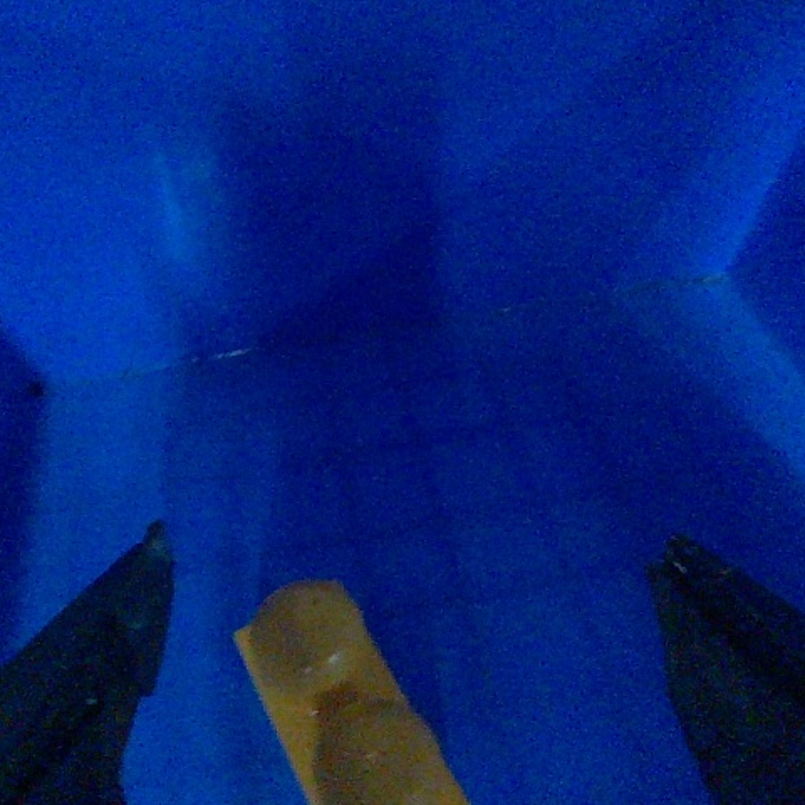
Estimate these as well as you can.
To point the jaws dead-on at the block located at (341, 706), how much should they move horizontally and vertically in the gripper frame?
left by 1.0 cm, down by 6.2 cm
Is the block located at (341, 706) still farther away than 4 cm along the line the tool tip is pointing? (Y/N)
N
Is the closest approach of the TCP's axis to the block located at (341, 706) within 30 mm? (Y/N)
N
